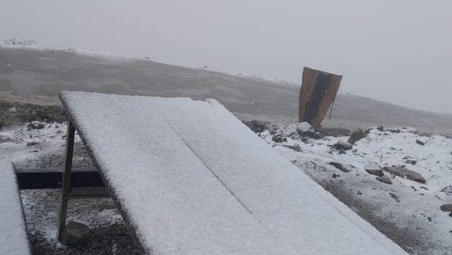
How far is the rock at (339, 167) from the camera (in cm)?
666.4
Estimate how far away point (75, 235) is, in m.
3.590
